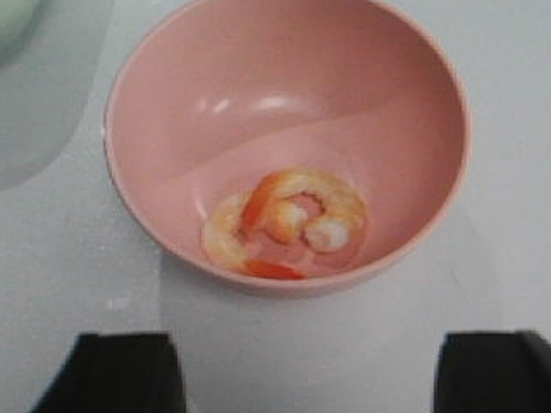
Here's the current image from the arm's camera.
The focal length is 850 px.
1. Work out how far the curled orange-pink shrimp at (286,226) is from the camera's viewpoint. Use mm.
Roughly 331 millimetres.
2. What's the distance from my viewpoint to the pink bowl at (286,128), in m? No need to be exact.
Estimated at 0.36 metres.
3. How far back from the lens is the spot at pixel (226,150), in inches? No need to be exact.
Roughly 14 inches.
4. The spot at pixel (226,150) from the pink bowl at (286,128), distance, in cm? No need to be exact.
Approximately 3 centimetres.
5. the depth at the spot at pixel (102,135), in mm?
The camera is 375 millimetres from the spot at pixel (102,135).
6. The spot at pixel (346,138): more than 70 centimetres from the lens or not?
nope
